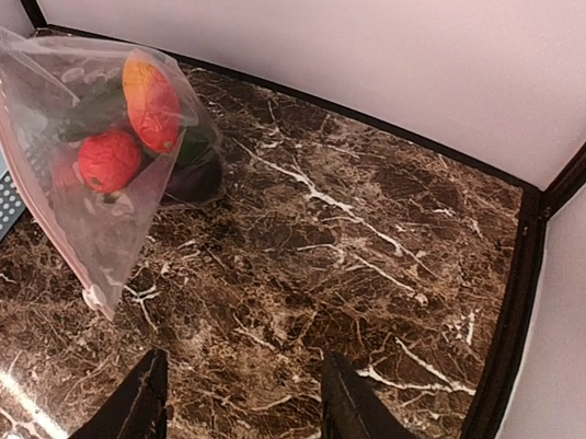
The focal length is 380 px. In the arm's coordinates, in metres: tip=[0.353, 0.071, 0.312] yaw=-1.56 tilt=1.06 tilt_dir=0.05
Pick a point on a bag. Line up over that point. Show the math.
Bag: pixel (107, 138)
Going straight down, the gripper lands at: (269, 398)
Gap right in the picture ≈ -0.149 m
Gap up in the picture ≈ 0.226 m
Picture right, in the arm's axes = (cos(yaw), sin(yaw)) = (cos(-1.56), sin(-1.56)) = (0.011, -1.000)
Picture up, in the arm's axes = (-sin(yaw), cos(yaw)) = (1.000, 0.011)
Move = gap right × picture right + gap up × picture up = -0.149 × (0.011, -1.000) + 0.226 × (1.000, 0.011) = (0.224, 0.151) m
New position = tip + move = (0.353, 0.071) + (0.224, 0.151) = (0.577, 0.222) m
Length of the move = √(0.224² + 0.151²) = 0.270 m
Lined up before moving (within 0.02 m)? 0.270 ≥ 0.02, so no
